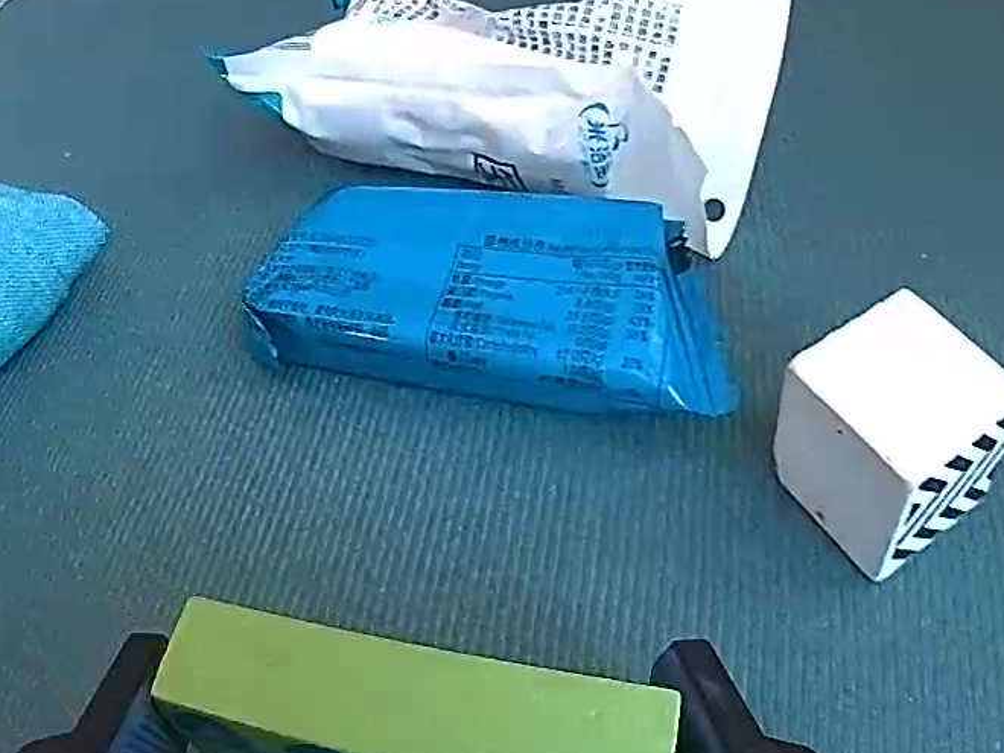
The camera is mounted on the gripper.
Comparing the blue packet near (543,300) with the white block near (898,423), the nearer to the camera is the white block.
